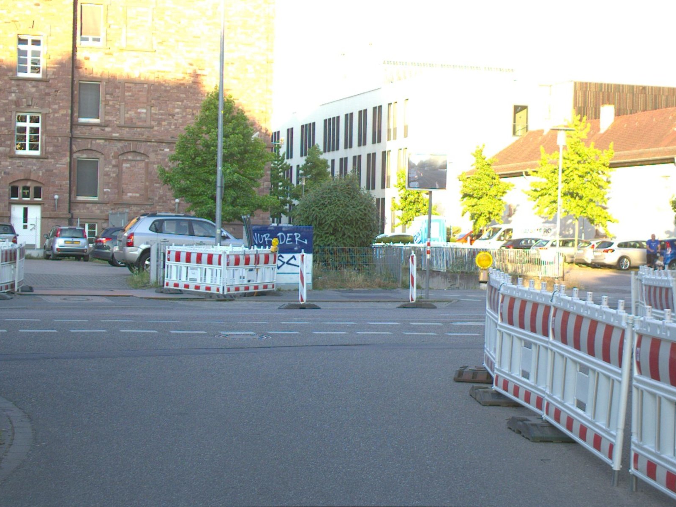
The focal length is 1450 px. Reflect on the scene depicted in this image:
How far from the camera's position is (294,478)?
31.3ft

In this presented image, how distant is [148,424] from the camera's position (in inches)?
478

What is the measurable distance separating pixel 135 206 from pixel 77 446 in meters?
62.1

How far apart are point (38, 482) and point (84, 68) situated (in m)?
63.4

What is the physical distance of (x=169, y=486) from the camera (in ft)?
30.3

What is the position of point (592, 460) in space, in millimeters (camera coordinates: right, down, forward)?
(1875, 1516, 10678)

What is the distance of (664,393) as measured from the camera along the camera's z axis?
858cm

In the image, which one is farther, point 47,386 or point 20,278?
point 20,278

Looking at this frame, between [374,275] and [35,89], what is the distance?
35.3 meters

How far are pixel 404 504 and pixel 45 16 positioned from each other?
64850mm

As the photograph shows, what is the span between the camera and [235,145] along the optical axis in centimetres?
6537

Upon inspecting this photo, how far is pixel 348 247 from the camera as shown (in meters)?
39.2

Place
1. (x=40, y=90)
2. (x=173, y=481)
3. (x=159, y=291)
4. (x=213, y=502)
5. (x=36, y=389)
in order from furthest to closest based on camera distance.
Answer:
(x=40, y=90), (x=159, y=291), (x=36, y=389), (x=173, y=481), (x=213, y=502)

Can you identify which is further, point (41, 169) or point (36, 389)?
point (41, 169)

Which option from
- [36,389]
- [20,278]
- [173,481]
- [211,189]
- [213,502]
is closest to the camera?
[213,502]

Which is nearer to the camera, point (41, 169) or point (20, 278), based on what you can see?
point (20, 278)

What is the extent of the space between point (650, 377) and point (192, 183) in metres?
57.3

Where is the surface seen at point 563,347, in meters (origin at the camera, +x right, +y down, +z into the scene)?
(1.76, 0.73, 11.26)

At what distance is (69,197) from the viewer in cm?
7090

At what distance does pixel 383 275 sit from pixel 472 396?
25.4m

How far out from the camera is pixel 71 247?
2479 inches

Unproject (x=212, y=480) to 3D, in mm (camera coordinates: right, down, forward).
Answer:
(-823, 1476, 9488)

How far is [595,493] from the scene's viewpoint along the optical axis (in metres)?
9.29
